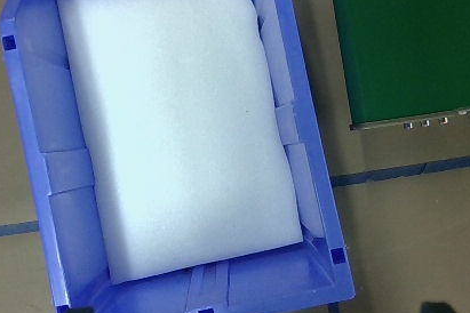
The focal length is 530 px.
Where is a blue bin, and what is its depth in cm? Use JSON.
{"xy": [307, 274], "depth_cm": 38.8}
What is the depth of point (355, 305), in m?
0.491
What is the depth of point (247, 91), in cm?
46.3
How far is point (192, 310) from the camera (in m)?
0.357
